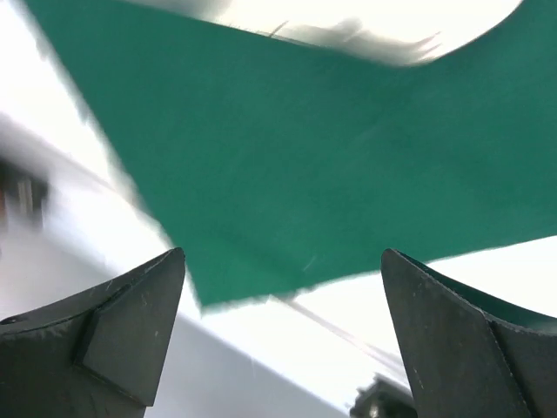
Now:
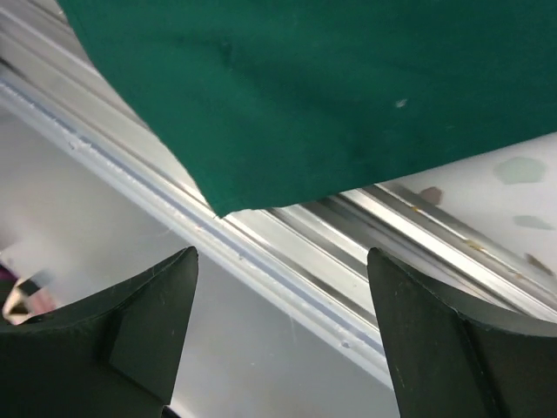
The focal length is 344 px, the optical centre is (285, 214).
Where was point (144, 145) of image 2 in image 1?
hidden
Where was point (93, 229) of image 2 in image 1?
hidden
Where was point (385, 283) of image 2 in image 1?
on the gripper
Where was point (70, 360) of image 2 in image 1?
on the gripper
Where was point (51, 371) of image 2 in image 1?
on the gripper
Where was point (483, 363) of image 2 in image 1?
on the gripper
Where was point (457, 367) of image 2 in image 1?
on the gripper
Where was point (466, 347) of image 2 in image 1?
on the gripper
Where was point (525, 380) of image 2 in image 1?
on the gripper
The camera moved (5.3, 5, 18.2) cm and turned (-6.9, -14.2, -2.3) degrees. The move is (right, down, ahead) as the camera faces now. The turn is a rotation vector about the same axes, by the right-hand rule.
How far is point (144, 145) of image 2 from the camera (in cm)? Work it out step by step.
In image 1: hidden, so can't triangulate
Depth ≈ 21.2 cm
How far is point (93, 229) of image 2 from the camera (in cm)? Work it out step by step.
In image 1: hidden, so can't triangulate
Depth ≈ 32.9 cm
